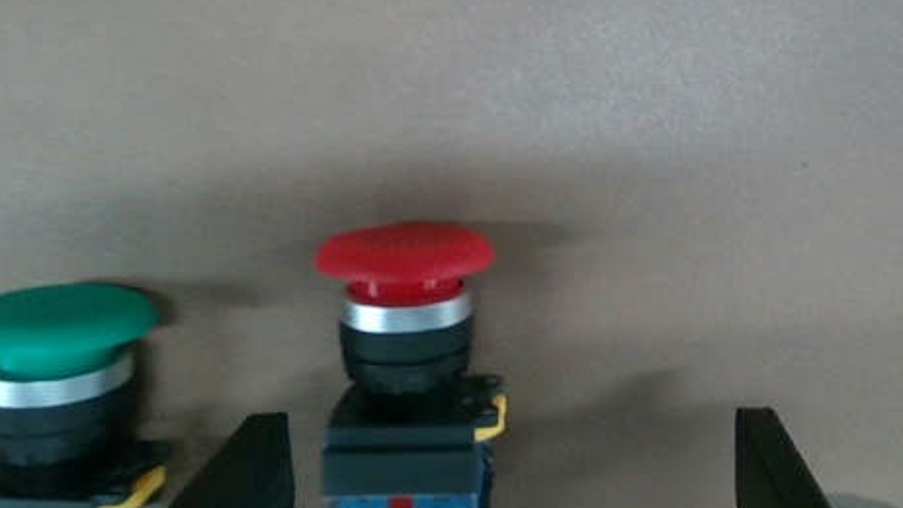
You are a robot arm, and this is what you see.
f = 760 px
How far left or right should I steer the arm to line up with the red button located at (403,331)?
2.4 centimeters to the left
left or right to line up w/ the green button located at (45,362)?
left
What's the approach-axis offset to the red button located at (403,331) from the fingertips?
roughly 0.5 centimeters
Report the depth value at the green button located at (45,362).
roughly 16.2 centimeters
